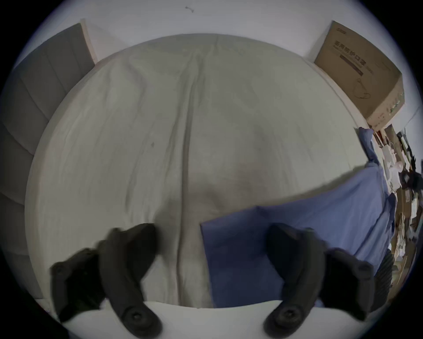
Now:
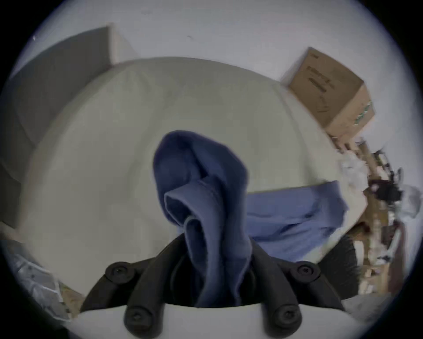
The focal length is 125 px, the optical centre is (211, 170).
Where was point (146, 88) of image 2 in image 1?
[137, 87]
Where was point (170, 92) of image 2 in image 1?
[185, 87]
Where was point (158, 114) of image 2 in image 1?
[174, 160]
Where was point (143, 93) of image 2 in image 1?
[131, 100]
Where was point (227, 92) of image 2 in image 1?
[280, 78]
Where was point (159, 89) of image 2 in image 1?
[161, 86]
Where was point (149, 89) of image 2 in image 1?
[142, 88]
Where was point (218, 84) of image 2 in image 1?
[259, 64]
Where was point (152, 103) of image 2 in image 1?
[151, 123]
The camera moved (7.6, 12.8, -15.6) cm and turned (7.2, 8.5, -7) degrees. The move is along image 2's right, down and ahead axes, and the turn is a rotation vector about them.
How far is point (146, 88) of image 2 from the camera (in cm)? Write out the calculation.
In image 1: (137, 87)
Lens distortion: too large to triangulate
Depth by eye ≈ 30.7 cm
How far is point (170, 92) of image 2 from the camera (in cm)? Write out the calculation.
In image 1: (185, 87)
Lens distortion: too large to triangulate
Depth by eye ≈ 31.3 cm
